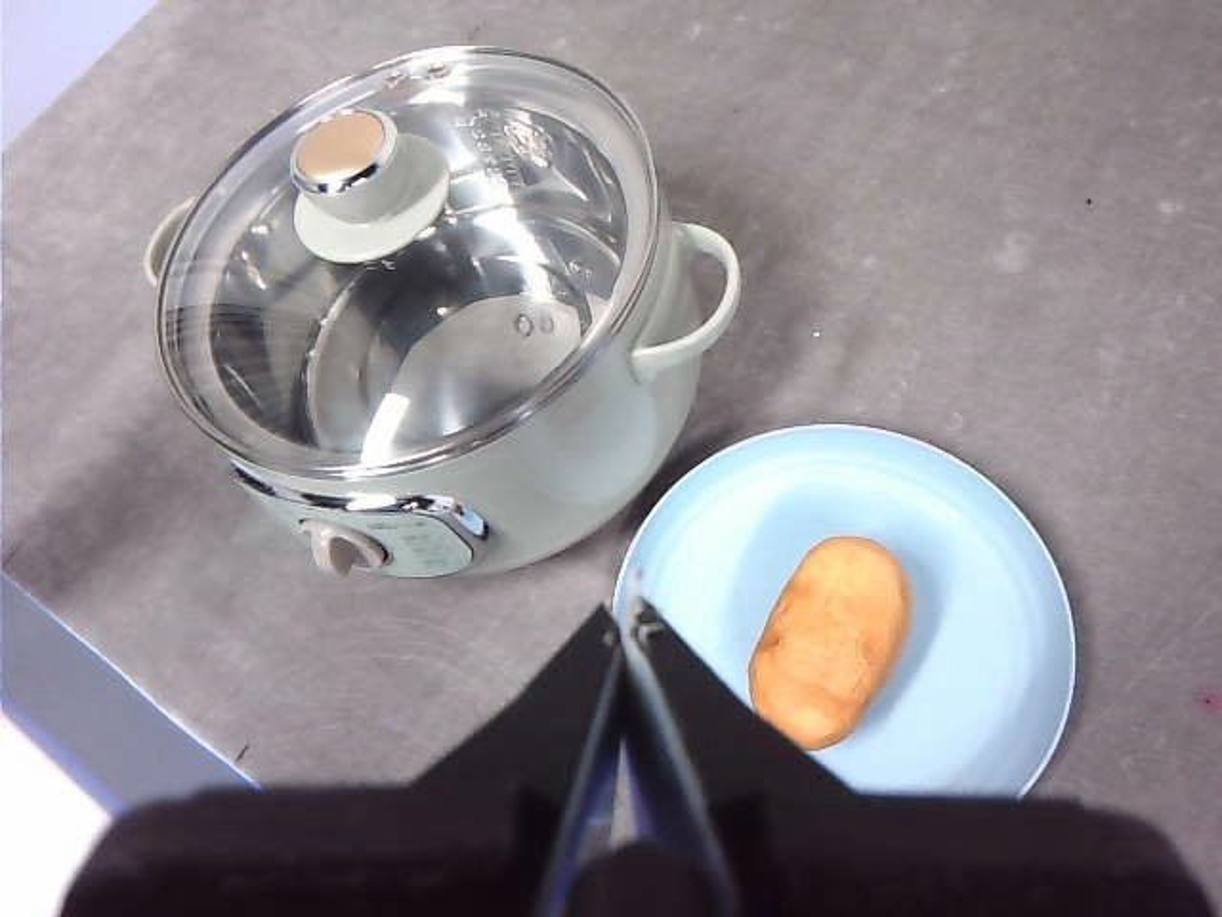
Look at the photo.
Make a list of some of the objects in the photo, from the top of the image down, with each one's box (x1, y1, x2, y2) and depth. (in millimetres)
1. white electric cooking pot: [145, 48, 739, 577]; 509 mm
2. light blue plate: [615, 426, 1075, 795]; 375 mm
3. orange potato: [748, 537, 911, 751]; 348 mm

